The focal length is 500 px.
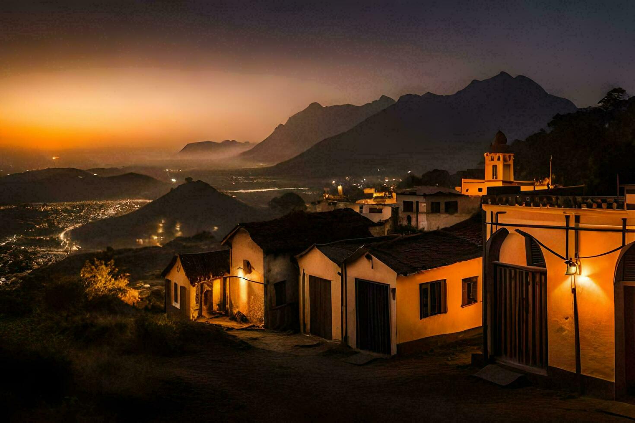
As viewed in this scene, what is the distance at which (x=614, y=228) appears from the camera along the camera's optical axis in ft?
29.9

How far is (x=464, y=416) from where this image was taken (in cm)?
865

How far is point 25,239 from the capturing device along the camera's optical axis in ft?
213

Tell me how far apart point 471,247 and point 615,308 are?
7.93m

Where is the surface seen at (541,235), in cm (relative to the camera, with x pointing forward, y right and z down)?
(1031, 459, 48)

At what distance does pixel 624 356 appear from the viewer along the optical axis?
30.0 feet

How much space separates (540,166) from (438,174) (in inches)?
740

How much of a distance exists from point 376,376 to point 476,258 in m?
5.94

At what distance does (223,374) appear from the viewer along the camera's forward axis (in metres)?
11.7

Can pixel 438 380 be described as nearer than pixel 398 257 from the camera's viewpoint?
Yes

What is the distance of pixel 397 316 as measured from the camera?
47.9 feet

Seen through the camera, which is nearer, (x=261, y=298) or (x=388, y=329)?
(x=388, y=329)

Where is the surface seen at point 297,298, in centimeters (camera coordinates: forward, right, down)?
(2184, -85, 380)

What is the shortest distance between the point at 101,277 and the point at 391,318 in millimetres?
20624

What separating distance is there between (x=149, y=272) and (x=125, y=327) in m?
30.9

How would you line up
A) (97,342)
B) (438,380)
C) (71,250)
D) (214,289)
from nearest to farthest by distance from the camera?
1. (438,380)
2. (97,342)
3. (214,289)
4. (71,250)

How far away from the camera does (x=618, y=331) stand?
909 cm

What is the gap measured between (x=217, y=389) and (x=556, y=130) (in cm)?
6099

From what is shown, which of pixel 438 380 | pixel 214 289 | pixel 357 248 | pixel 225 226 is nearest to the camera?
pixel 438 380

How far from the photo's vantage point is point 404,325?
1478 cm

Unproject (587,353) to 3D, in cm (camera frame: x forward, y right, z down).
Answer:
(952, 512, 269)

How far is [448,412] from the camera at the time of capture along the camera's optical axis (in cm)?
892

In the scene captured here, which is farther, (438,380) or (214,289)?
(214,289)
